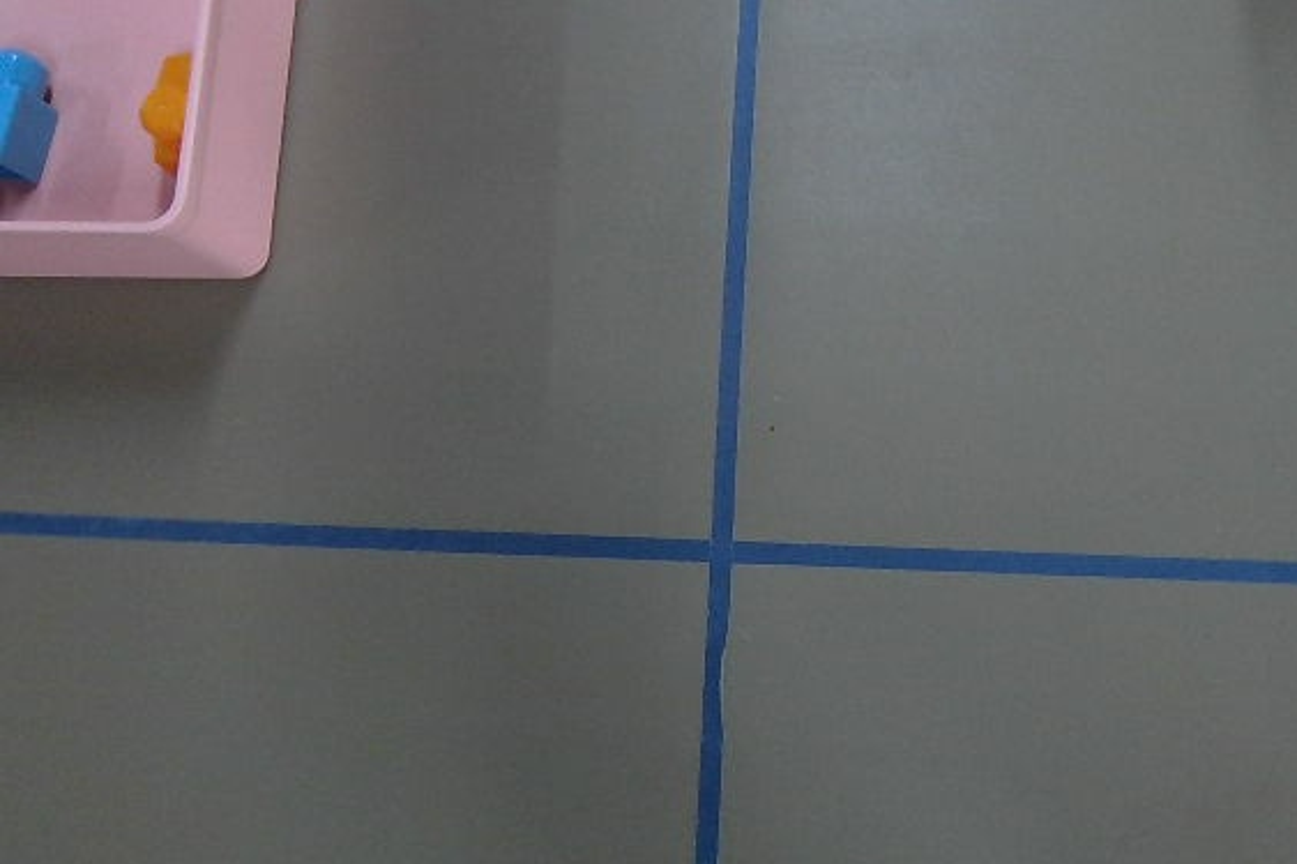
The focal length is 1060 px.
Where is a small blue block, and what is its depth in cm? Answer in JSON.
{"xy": [28, 120], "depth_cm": 49.9}
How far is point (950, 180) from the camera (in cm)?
52.3
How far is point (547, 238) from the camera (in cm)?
51.4
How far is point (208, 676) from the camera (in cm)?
46.6
